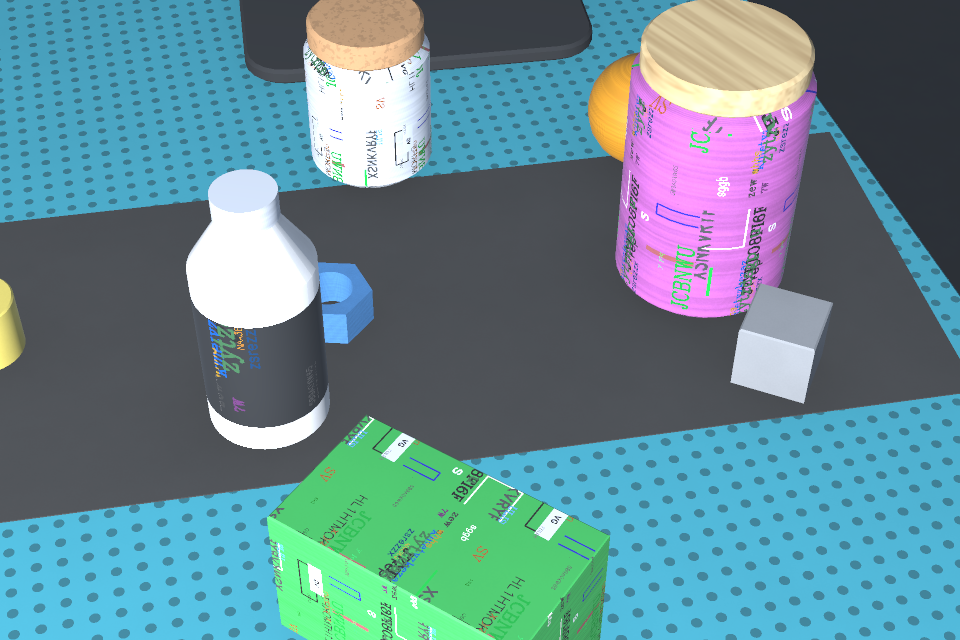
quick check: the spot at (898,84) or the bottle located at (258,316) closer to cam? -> bottle located at (258,316)
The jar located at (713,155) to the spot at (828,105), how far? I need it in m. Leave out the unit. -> 1.821
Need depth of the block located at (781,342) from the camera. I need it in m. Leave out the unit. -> 0.751
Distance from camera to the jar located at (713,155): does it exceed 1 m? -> No
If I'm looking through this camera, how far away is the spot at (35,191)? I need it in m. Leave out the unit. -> 0.890
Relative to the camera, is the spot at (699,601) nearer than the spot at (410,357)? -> Yes
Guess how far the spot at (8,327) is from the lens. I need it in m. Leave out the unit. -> 0.776
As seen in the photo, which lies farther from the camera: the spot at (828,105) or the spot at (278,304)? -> spot at (828,105)
